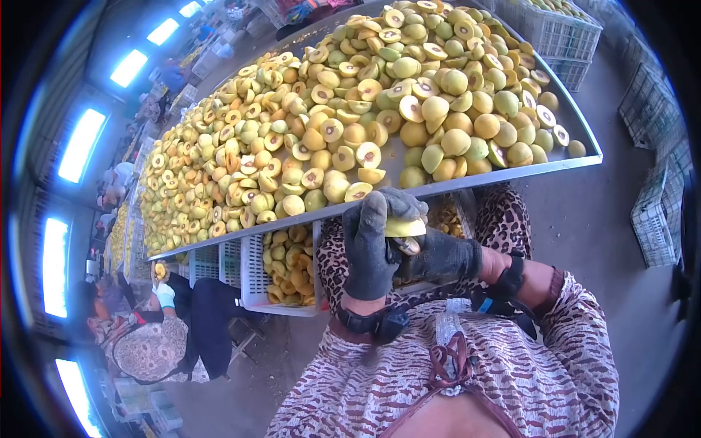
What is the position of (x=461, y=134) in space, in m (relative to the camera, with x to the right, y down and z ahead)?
(0.206, -0.183, 0.384)

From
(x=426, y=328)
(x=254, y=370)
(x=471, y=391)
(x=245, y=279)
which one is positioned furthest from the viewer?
(x=254, y=370)

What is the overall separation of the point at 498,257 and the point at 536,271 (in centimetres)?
6.3

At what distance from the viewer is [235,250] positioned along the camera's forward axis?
0.950m

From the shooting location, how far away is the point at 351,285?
280mm

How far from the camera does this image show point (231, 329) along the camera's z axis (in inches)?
44.63

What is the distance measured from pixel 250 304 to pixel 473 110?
93.7 centimetres

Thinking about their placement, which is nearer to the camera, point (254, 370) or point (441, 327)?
point (441, 327)

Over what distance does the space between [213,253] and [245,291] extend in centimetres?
59.5

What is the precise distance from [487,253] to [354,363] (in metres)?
0.258

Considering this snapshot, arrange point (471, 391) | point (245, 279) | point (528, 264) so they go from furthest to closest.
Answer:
point (245, 279)
point (528, 264)
point (471, 391)

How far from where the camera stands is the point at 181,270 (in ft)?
3.276

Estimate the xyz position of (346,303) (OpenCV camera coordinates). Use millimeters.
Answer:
(-16, 106, 297)

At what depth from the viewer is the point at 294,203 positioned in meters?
0.536

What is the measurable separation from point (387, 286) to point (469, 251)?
0.120 metres

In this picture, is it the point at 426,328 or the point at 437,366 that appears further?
the point at 426,328

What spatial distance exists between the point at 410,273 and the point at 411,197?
0.338 ft

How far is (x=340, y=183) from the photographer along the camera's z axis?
506mm

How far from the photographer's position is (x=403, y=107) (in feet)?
1.424

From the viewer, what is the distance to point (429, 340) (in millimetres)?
285

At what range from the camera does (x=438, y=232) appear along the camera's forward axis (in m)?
0.293

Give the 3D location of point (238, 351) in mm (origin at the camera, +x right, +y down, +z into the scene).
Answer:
(-592, 624, 872)

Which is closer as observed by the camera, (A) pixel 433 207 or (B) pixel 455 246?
(B) pixel 455 246
